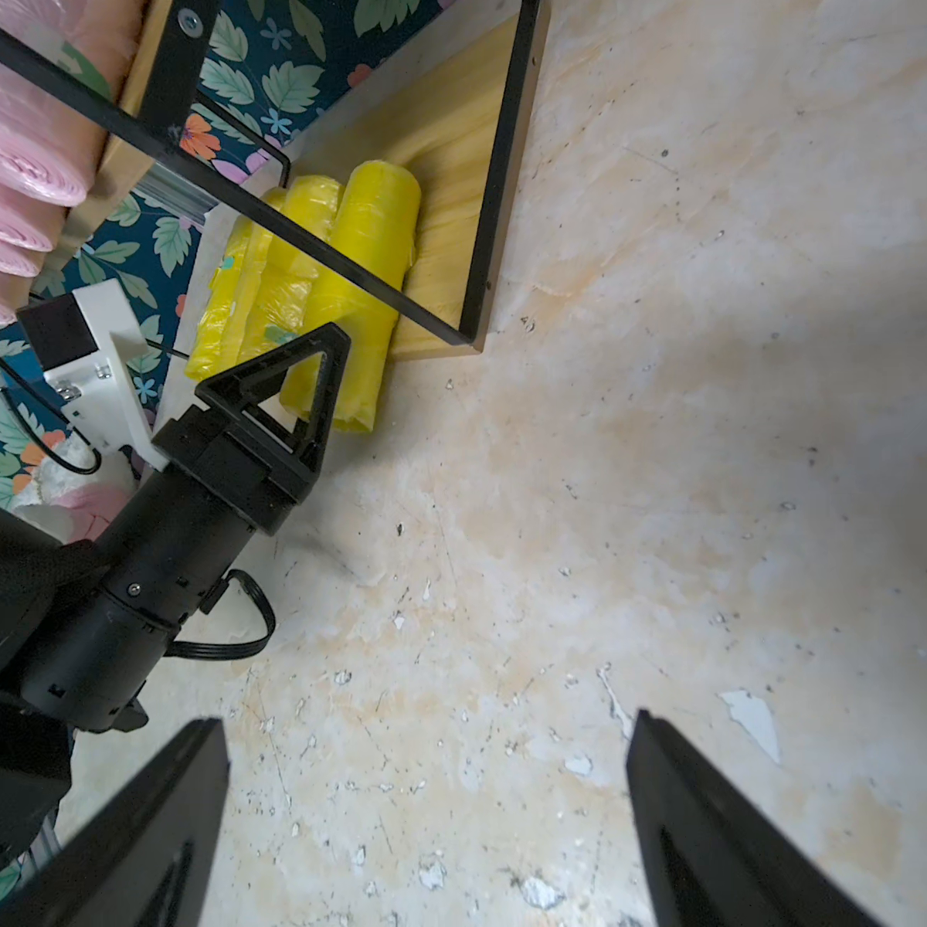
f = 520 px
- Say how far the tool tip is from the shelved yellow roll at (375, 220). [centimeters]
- approximately 26.6 cm
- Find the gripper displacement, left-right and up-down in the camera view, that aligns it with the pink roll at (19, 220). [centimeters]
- left by 16.5 cm, up by 7.2 cm
